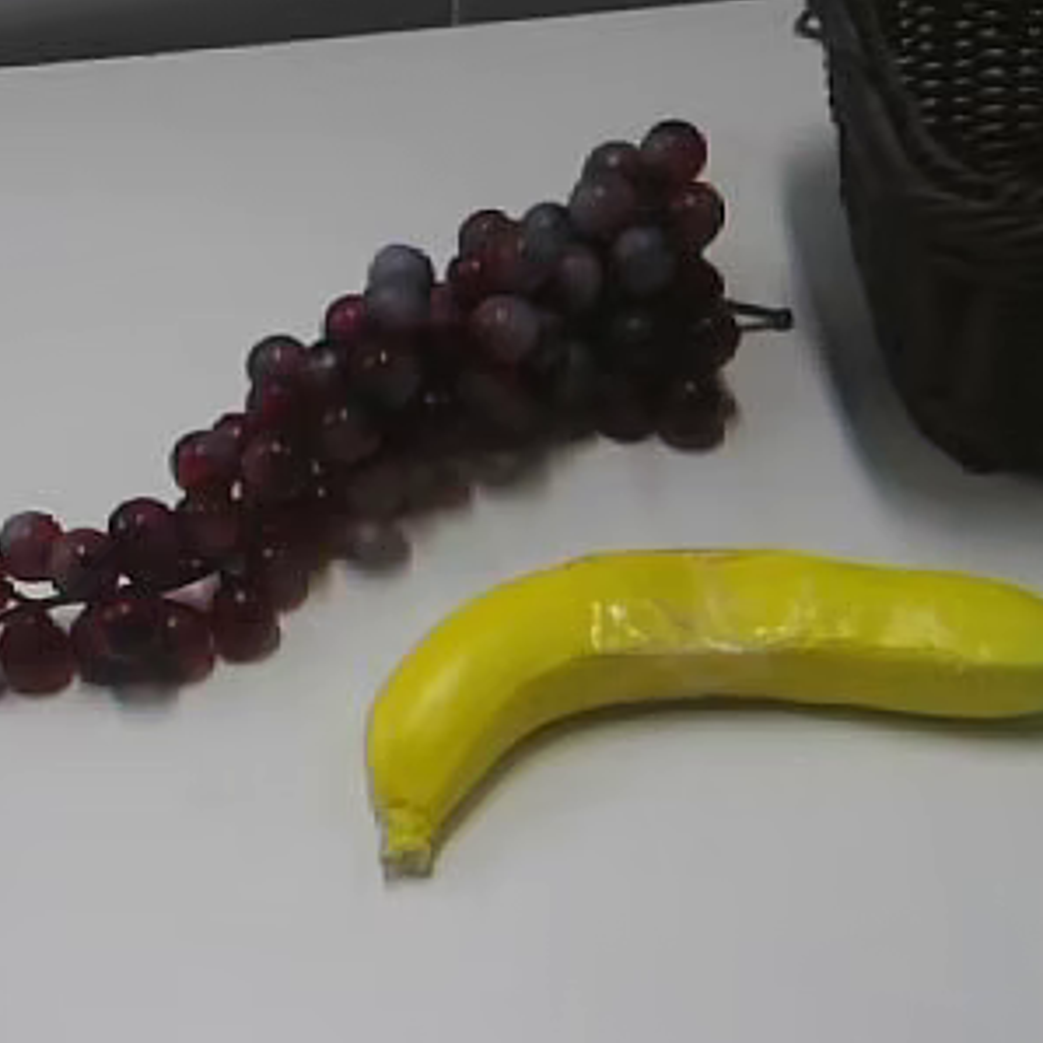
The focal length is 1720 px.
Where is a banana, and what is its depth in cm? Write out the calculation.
Location: (575, 638)
Edge pixels: (370, 750), (1010, 584)
Apparent span = sqrt((1010 - 370)^2 + (750 - 584)^2) = 661 px
Actual span ≈ 15.7 cm
Distance = focal length * actual span / apparent span = 1720 * 15.7 / 661 = 40.9 cm
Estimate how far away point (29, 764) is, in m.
0.434
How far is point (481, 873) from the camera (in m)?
0.402
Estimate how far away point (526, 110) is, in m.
0.610
